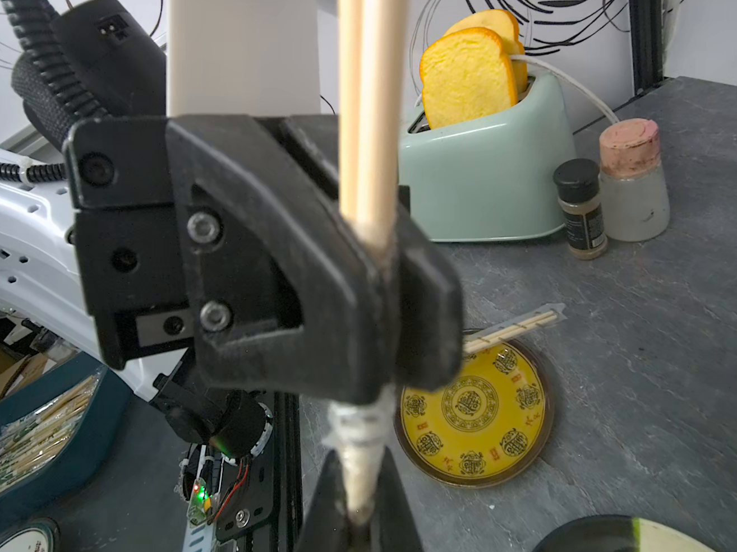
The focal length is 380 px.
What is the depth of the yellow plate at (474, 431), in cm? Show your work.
Physical size ~ 13.9 cm
Edges: (410, 458), (548, 385)
Size in pixels = sqrt((548 - 410)**2 + (458 - 385)**2) = 156 px
Depth = focal length * physical size / size in pixels = 380 * 13.9 / 156 = 33.9 cm
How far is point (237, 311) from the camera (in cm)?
9.4
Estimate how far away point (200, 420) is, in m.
0.38
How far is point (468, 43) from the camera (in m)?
0.41
